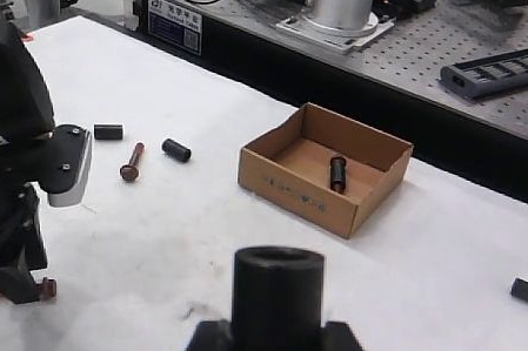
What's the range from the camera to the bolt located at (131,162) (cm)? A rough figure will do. 66 cm
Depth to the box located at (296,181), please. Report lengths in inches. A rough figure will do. 24 in
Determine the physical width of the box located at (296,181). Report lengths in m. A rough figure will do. 0.16 m
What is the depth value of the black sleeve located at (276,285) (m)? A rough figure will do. 0.11 m
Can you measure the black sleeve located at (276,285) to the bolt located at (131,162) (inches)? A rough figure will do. 23 in
